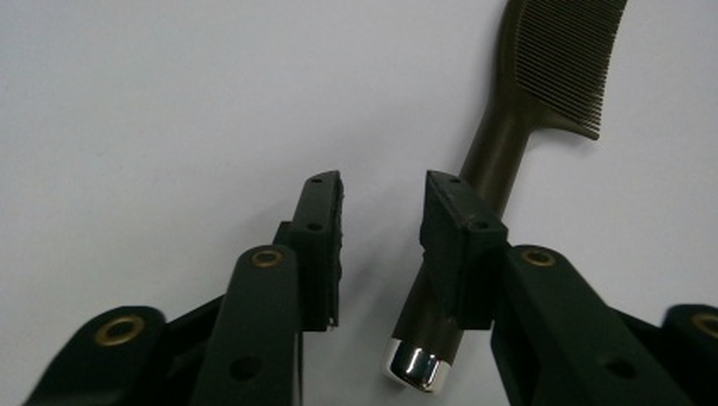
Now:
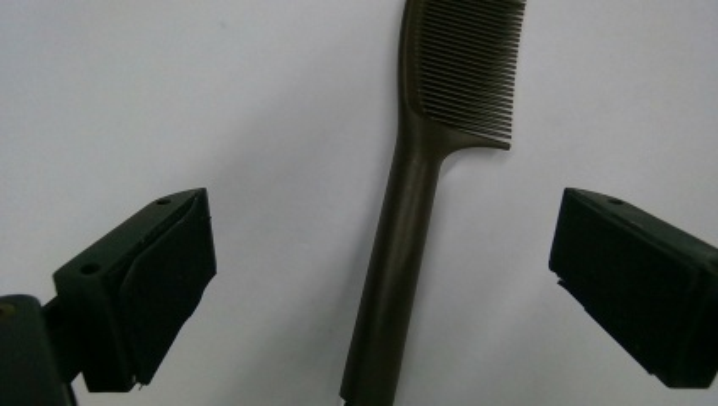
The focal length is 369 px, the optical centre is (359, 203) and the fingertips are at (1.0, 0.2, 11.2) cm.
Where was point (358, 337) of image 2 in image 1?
[420, 282]
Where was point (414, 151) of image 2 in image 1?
[508, 111]
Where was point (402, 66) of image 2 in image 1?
[500, 46]
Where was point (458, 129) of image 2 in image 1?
[549, 107]
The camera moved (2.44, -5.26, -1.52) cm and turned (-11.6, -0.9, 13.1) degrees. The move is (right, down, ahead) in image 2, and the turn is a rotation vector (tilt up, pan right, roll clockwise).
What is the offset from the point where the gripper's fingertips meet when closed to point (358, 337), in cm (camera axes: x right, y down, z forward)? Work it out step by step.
In image 1: (420, 282)
Lens distortion: small
Without the rotation = (420, 282) rotated by (11.6, 0.9, -13.1) degrees = (432, 191)
Shift in y = 191 - 337 = -146 px
Pixels from centre = 191 - 203 = -12 px
Depth = (focal length × move down - pixels from centre × move ahead) / shift = (369 × (-5.26) - (-12) × (-1.52)) / (-146) = (-1940.94 - 18.24) / (-146) = -1959.18 / (-146) = 13.4 cm
Right of the camera = (x - centre x) × depth / focal length = (358 - 359) × 13.4 / 369 = 0.0 cm
Down from the camera = (y - centre y) × depth / focal length = (337 - 203) × 13.4 / 369 = 4.9 cm
Offset = (right, down, depth) - fingertips = (0.0, 4.9, 13.4) - (1.0, 0.2, 11.2) = (-1.0, 4.7, 2.2) cm
Would the fingertips close on that exact spot? no
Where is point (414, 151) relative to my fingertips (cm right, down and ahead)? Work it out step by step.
In image 1: (508, 111)
Lens distortion: small
Without the rotation = (508, 111) rotated by (11.6, 0.9, -13.1) degrees = (492, -10)
Shift in y = -10 - 151 = -161 px
Pixels from centre = -10 - 203 = -213 px
Depth = (focal length × move down - pixels from centre × move ahead) / shift = (369 × (-5.26) - (-213) × (-1.52)) / (-161) = (-1940.94 - 323.76) / (-161) = -2264.7 / (-161) = 14.1 cm
Right of the camera = (x - centre x) × depth / focal length = (414 - 359) × 14.1 / 369 = 2.1 cm
Down from the camera = (y - centre y) × depth / focal length = (151 - 203) × 14.1 / 369 = -2.0 cm
Offset = (right, down, depth) - fingertips = (2.1, -2.0, 14.1) - (1.0, 0.2, 11.2) = (1.1, -2.2, 2.9) cm
Would the fingertips close on that exact spot? no
